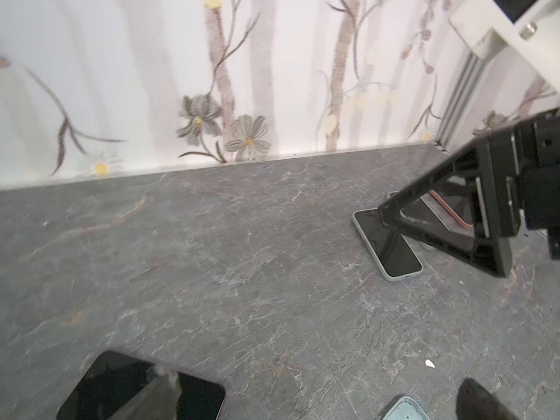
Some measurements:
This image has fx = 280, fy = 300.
Advancing 270mm: do the gripper fingertips pass the bare dark phone at 114,378? Yes or no?
Answer:
Yes
Can you confirm whether the bare dark phone at 114,378 is to the right of the gripper? Yes or no?
Answer:
No
